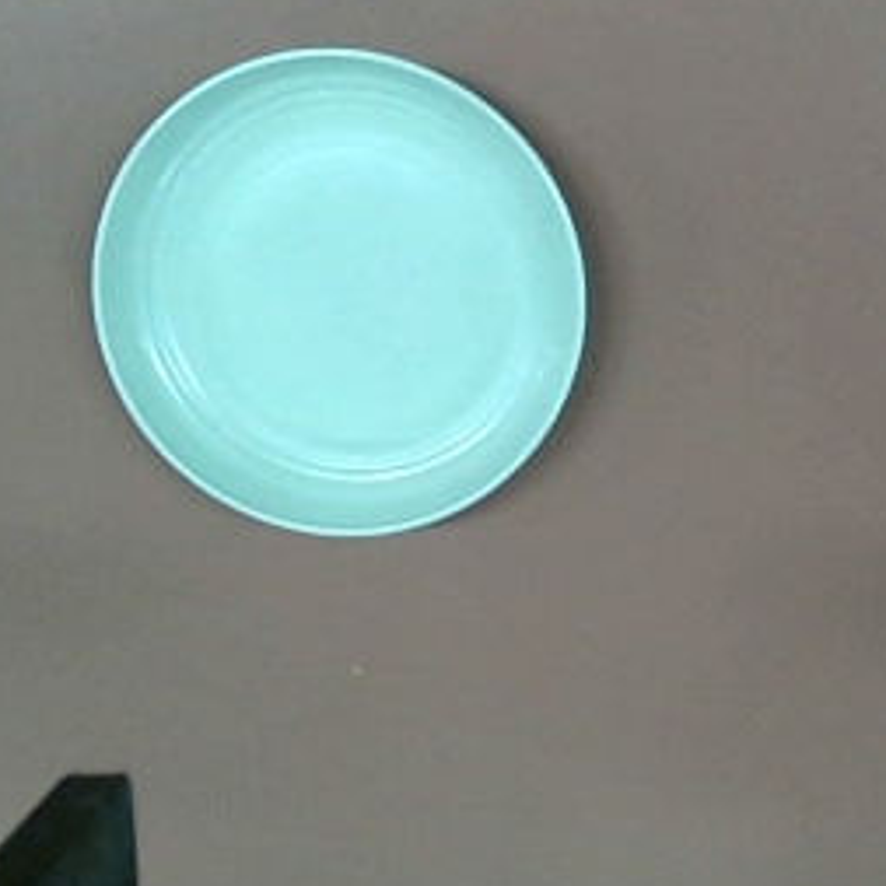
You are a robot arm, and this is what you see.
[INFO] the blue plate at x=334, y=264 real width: 19.8 cm.
